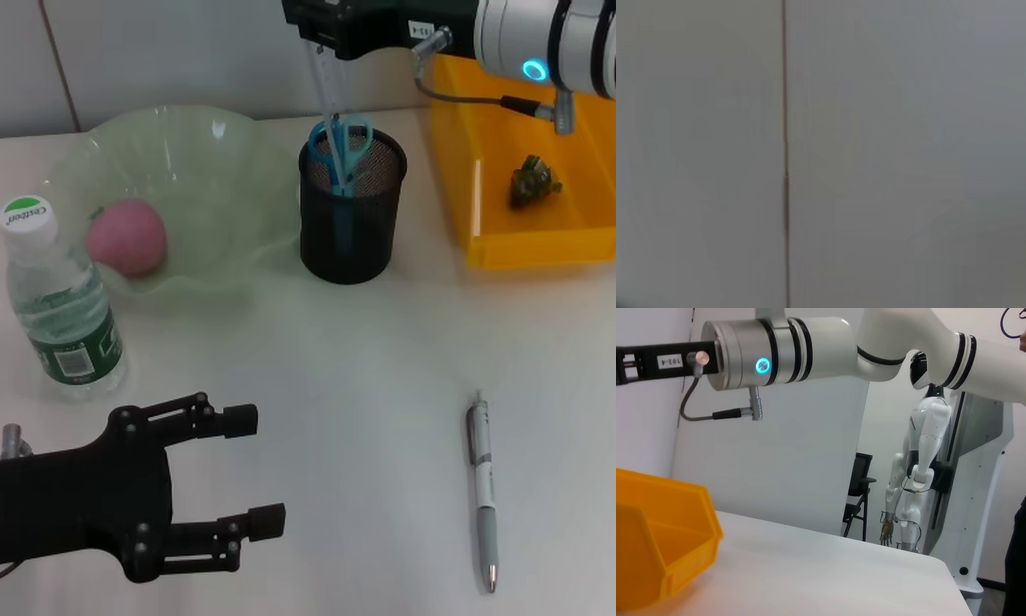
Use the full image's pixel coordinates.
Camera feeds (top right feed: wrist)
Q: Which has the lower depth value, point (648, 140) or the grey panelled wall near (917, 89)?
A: It looks like the grey panelled wall near (917, 89) is nearer.
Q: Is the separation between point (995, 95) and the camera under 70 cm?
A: Yes.
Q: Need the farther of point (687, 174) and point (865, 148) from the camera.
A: Point (687, 174), I'd say.
